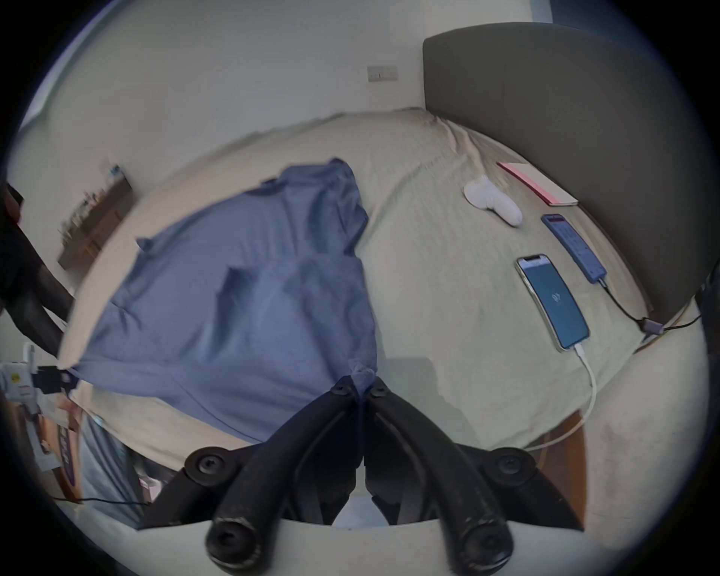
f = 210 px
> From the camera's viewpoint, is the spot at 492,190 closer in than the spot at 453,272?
No
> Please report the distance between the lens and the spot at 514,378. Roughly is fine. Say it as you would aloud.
One hundred sixty-seven millimetres
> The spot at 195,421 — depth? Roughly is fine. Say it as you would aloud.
One hundred sixty-one millimetres
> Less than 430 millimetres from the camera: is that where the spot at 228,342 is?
Yes
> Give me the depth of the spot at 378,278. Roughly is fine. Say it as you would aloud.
Two hundred fifty-six millimetres
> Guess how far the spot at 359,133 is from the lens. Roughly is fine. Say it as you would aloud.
Six hundred forty-nine millimetres
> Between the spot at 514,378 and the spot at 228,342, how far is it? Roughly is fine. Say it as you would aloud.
Three hundred seventeen millimetres
